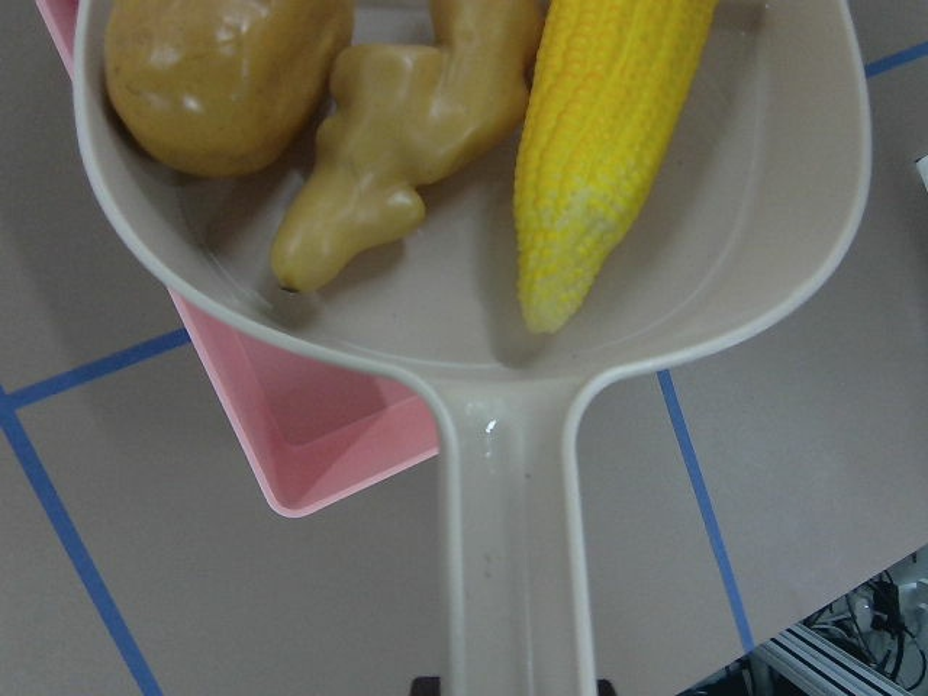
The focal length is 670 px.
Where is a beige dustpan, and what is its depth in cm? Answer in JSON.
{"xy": [515, 508], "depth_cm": 13.3}
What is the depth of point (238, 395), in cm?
35.3
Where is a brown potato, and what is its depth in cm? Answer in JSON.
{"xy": [219, 74], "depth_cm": 16.0}
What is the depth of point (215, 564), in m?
0.43
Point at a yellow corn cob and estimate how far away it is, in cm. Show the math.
Position in the image: (609, 145)
Opposite edges: (523, 134), (656, 175)
Span in the image = √((656 - 523)² + (175 - 134)²) = 139 px
Real span ≈ 3.8 cm
Distance from the camera = focal length · real span / span in the image = 670 · 3.8 / 139 = 18.3 cm
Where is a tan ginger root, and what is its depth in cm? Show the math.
Position in the image: (393, 145)
Opposite edges: (333, 65), (443, 177)
Span in the image = √((443 - 333)² + (177 - 65)²) = 157 px
Real span ≈ 4.1 cm
Distance from the camera = focal length · real span / span in the image = 670 · 4.1 / 157 = 17.5 cm
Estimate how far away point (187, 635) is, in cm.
42.5
